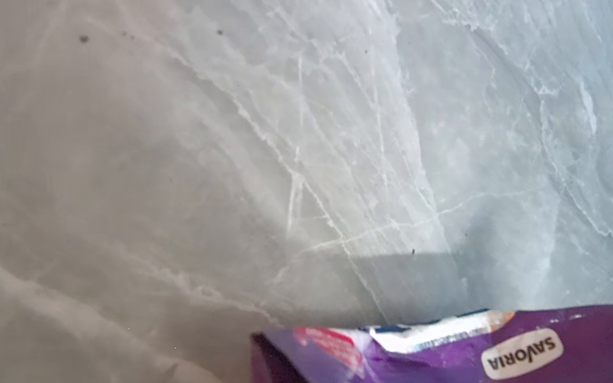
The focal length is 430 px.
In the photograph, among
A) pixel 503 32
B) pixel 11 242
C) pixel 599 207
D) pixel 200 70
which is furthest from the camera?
pixel 599 207

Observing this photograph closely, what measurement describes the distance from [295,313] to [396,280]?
3.8cm

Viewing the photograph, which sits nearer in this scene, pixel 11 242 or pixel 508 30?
pixel 11 242

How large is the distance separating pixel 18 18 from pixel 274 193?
0.218 ft

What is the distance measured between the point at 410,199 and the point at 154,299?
8.6 cm

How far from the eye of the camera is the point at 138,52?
0.112m

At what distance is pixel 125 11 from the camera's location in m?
0.112

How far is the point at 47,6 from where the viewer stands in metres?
0.104

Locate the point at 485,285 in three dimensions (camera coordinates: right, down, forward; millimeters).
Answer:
(70, 34, 159)

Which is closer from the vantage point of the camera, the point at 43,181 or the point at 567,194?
the point at 43,181

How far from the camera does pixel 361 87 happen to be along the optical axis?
0.141m

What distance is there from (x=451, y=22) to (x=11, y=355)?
0.163 m

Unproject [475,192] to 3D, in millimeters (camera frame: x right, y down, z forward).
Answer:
(65, 1, 161)

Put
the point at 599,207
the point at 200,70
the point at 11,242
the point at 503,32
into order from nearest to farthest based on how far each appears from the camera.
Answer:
the point at 11,242
the point at 200,70
the point at 503,32
the point at 599,207

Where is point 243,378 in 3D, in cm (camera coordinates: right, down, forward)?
(-1.7, 4.7, 11.3)

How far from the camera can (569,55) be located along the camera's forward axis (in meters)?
0.198

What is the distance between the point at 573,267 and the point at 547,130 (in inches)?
2.36

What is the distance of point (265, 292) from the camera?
119 millimetres

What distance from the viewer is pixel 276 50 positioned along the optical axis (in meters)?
0.129

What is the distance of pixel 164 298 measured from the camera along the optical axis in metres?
0.107

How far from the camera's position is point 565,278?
0.183 metres

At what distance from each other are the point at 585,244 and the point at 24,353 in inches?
8.50

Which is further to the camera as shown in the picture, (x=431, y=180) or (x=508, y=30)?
(x=508, y=30)
